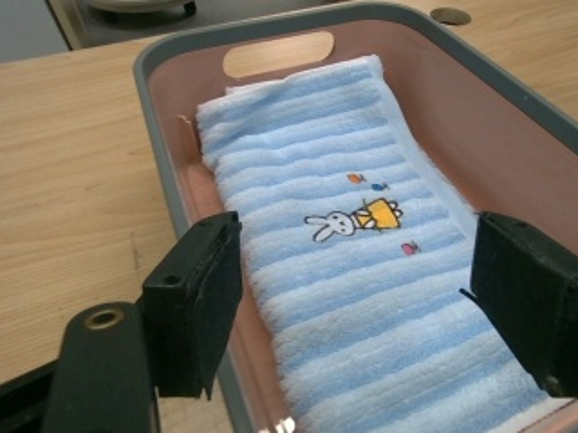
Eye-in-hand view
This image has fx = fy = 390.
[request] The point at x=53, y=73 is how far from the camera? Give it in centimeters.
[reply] 38.6 cm
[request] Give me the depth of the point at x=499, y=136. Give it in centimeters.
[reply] 22.4 cm
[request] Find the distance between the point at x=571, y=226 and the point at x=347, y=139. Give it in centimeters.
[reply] 14.5 cm
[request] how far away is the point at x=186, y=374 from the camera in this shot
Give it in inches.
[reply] 2.9 in
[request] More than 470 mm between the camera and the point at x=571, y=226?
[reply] no
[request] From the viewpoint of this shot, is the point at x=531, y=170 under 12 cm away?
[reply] no
